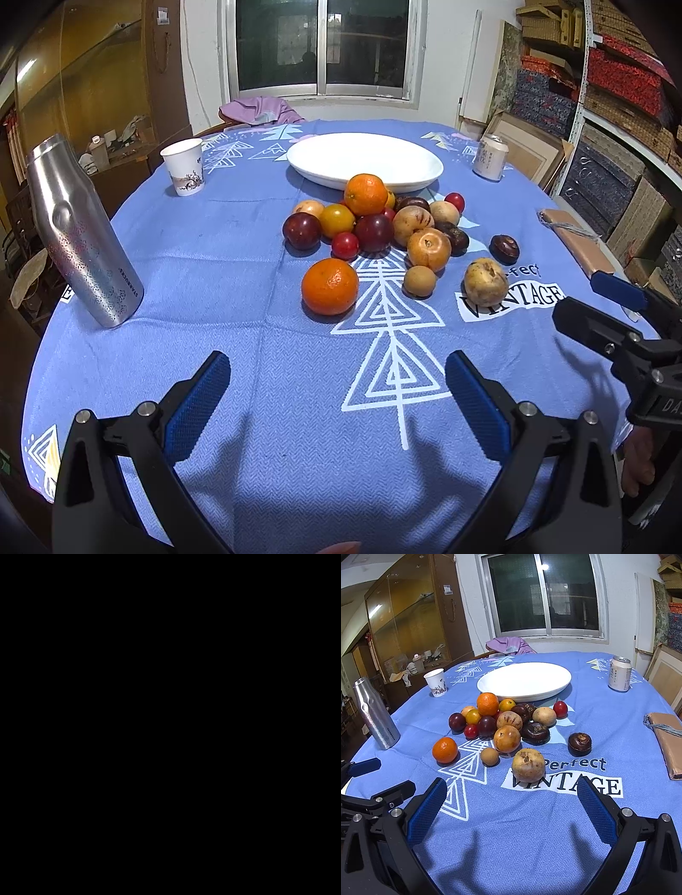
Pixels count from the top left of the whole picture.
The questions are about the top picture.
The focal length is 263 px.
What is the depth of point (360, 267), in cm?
25.8
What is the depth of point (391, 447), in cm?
14.1
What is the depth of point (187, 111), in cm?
111.9
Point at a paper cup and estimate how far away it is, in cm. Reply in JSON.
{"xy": [183, 173], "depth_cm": 33.9}
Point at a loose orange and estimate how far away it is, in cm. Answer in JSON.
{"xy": [330, 287], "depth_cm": 19.5}
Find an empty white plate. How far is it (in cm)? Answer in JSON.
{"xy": [365, 160], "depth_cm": 43.8}
